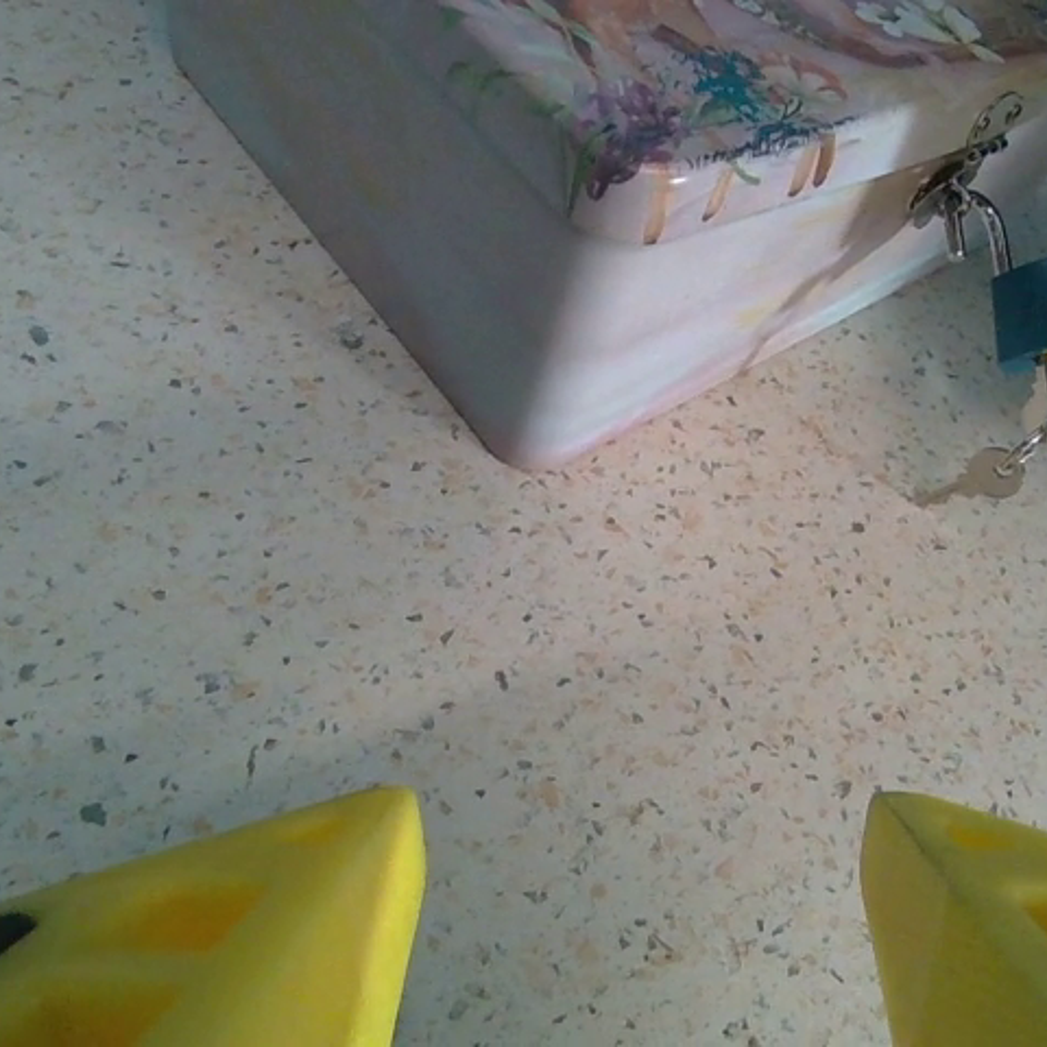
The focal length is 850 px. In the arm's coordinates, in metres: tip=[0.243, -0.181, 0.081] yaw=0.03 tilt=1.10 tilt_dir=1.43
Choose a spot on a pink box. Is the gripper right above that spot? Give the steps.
Pink box: at (590, 286)
Spot straight below the gripper: (514, 930)
Error right in the image ≈ -0.008 m (measured parallel to the ground, though from here the point appears right of the landing spot)
Error up in the image ≈ 0.096 m
Image right, in the arm's axes = (cos(yaw), sin(yaw)) = (cos(0.03), sin(0.03)) = (1.000, 0.030)
Image up, in the arm's axes = (-sin(yaw), cos(yaw)) = (-0.030, 1.000)
Move = error right × image right + error up × image up = -0.008 × (1.000, 0.030) + 0.096 × (-0.030, 1.000) = (-0.011, 0.096) m
New position = tip + move = (0.243, -0.181) + (-0.011, 0.096) = (0.232, -0.085) m
Length of the move = √((-0.011)² + 0.096²) = 0.097 m
Lined up (within 0.02 m)? 0.097 ≥ 0.02, so no
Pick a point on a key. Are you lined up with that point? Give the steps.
Key: at (1000, 467)
Spot straight below the gripper: (514, 930)
Error right in the image ≈ 0.127 m
Error up in the image ≈ 0.127 m
Image right, in the arm's axes = (cos(yaw), sin(yaw)) = (cos(0.03), sin(0.03)) = (1.000, 0.030)
Image up, in the arm's axes = (-sin(yaw), cos(yaw)) = (-0.030, 1.000)
Move = error right × image right + error up × image up = 0.127 × (1.000, 0.030) + 0.127 × (-0.030, 1.000) = (0.123, 0.131) m
New position = tip + move = (0.243, -0.181) + (0.123, 0.131) = (0.366, -0.050) m
Length of the move = √(0.123² + 0.131²) = 0.180 m
Lined up (within 0.02 m)? 0.180 ≥ 0.02, so no
